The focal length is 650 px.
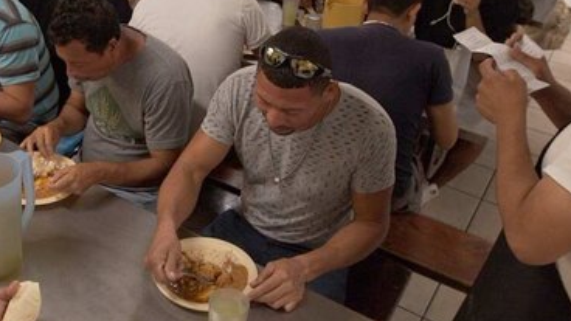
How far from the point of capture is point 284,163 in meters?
2.13

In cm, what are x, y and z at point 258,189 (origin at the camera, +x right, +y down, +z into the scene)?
(-10, 10, 227)

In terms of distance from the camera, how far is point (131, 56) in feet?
7.36

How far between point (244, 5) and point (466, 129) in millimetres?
1102

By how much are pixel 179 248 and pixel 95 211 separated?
0.35m

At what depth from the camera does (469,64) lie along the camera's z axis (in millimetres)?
3424

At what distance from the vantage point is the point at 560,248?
156cm

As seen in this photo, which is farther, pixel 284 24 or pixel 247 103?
pixel 284 24

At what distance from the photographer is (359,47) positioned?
2.60m

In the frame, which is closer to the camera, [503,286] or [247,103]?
[503,286]

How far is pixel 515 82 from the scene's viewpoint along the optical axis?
1.79 meters

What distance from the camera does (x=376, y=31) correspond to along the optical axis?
262 cm

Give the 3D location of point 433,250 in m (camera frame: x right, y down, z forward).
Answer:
(0.49, 0.31, 2.47)

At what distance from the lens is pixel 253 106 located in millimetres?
2105

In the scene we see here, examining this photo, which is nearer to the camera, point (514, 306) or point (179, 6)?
point (514, 306)

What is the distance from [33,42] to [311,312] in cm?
151

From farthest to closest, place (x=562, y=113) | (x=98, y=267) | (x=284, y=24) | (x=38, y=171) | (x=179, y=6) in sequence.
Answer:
(x=284, y=24), (x=179, y=6), (x=562, y=113), (x=38, y=171), (x=98, y=267)

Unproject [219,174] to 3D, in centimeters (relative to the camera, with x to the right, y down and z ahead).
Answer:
(-28, 6, 268)

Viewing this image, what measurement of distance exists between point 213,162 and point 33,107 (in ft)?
3.08

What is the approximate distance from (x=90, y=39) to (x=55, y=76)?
2.74ft

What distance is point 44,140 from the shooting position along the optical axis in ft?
6.94

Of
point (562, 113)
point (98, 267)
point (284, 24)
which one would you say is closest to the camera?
point (98, 267)

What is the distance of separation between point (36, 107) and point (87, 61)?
0.70 meters
